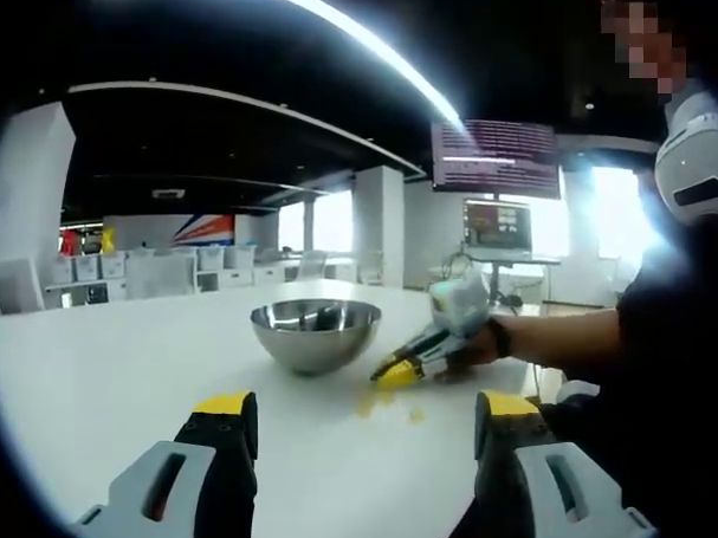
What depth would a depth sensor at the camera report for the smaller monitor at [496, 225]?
38.2 inches

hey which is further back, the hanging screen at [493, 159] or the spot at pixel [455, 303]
the hanging screen at [493, 159]

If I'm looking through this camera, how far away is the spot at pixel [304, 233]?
222.3 inches

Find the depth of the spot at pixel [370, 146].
149.2 inches

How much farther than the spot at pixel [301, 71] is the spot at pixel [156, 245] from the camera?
128.1 inches

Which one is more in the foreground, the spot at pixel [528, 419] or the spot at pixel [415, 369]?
the spot at pixel [528, 419]

